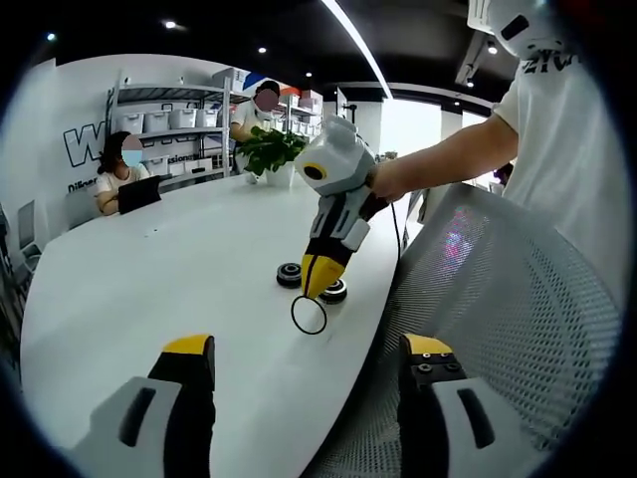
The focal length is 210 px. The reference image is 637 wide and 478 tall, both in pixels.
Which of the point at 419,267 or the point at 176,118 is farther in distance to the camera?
the point at 176,118

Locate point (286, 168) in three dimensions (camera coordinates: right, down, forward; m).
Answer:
(-0.133, -0.348, 0.943)

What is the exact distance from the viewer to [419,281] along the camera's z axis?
28.5 cm

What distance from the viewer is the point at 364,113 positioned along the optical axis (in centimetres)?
502.5

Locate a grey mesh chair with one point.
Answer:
(497, 299)

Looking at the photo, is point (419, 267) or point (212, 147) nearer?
point (419, 267)

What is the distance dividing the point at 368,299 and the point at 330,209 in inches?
5.37

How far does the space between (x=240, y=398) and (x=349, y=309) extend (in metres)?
0.175

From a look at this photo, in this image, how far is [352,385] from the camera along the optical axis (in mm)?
165

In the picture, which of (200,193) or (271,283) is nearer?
(271,283)

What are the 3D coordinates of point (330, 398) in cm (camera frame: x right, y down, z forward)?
(1.5, 14.1, 15.2)

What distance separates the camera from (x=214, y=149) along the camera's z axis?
8.801 ft

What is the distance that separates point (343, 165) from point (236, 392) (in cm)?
24.7

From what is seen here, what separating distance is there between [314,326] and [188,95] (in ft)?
9.882

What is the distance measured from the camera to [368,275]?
13.35 inches

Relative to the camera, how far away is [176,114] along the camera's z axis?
155.4 cm

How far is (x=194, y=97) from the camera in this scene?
1.979 m

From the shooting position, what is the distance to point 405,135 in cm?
478.8
